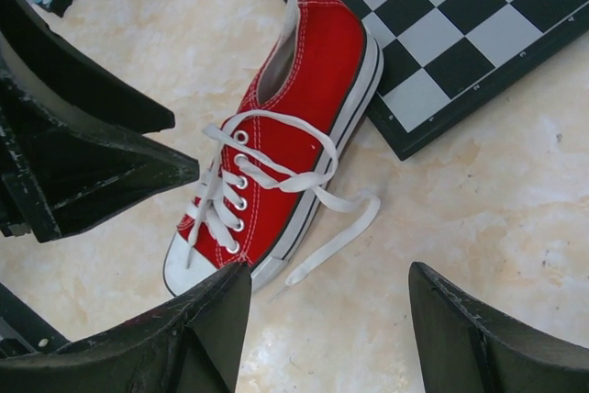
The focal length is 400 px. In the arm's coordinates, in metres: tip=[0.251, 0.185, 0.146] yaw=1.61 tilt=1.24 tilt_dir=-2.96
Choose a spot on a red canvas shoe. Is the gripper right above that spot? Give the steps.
Red canvas shoe: at (283, 138)
Where the gripper would land: (405, 307)
Offset right in the image ≈ -0.060 m
Offset up in the image ≈ 0.105 m
Image right, in the arm's axes = (cos(yaw), sin(yaw)) = (cos(1.61), sin(1.61)) = (-0.039, 0.999)
Image up, in the arm's axes = (-sin(yaw), cos(yaw)) = (-0.999, -0.039)
Move = offset right · image right + offset up · image up = -0.060 · (-0.039, 0.999) + 0.105 · (-0.999, -0.039) = (-0.103, -0.064) m
New position = tip + move = (0.251, 0.185) + (-0.103, -0.064) = (0.148, 0.121) m
Length of the move = √((-0.103)² + (-0.064)²) = 0.121 m
Lined up (within 0.02 m)? 0.121 ≥ 0.02, so no
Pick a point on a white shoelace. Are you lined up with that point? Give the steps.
White shoelace: at (221, 184)
Where the gripper would land: (405, 307)
Offset right in the image ≈ -0.111 m
Offset up in the image ≈ 0.082 m
Image right, in the arm's axes = (cos(yaw), sin(yaw)) = (cos(1.61), sin(1.61)) = (-0.039, 0.999)
Image up, in the arm's axes = (-sin(yaw), cos(yaw)) = (-0.999, -0.039)
Move = offset right · image right + offset up · image up = -0.111 · (-0.039, 0.999) + 0.082 · (-0.999, -0.039) = (-0.078, -0.114) m
New position = tip + move = (0.251, 0.185) + (-0.078, -0.114) = (0.173, 0.071) m
Length of the move = √((-0.078)² + (-0.114)²) = 0.138 m
Lined up (within 0.02 m)? 0.138 ≥ 0.02, so no
